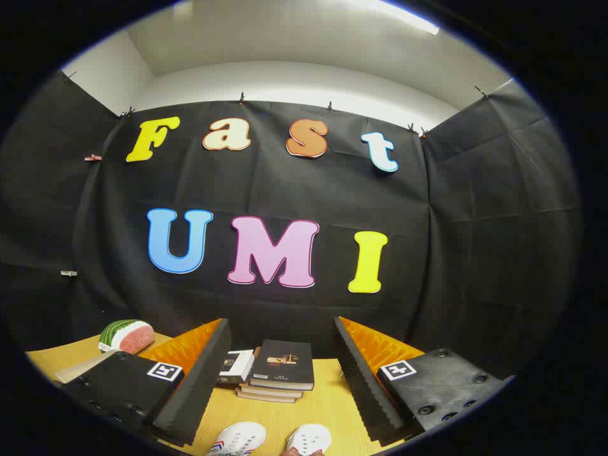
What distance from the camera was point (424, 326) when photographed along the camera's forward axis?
33.01 inches

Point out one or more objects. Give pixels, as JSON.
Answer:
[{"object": "flat tan strip", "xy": [80, 368]}]

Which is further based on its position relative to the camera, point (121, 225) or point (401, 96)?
point (401, 96)

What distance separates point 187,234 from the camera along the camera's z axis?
80.5 centimetres

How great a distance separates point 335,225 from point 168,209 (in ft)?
2.519

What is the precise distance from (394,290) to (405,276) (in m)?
0.096

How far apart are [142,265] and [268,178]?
0.749 meters

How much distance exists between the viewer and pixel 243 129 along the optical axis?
0.922 m

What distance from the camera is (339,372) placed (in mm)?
558

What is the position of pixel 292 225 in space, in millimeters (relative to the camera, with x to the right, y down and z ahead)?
(-49, -14, 882)

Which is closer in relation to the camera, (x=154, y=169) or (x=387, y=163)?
(x=154, y=169)

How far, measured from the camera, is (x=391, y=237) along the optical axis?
3.117 ft

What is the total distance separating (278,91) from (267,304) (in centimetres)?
137.7

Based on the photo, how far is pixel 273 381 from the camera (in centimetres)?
36.7

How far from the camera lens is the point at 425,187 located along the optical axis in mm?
1043

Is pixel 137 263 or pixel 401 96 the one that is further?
pixel 401 96

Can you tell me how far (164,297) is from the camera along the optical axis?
723mm

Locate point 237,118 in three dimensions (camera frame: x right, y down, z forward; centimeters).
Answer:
(-33.6, -67.7, 92.7)
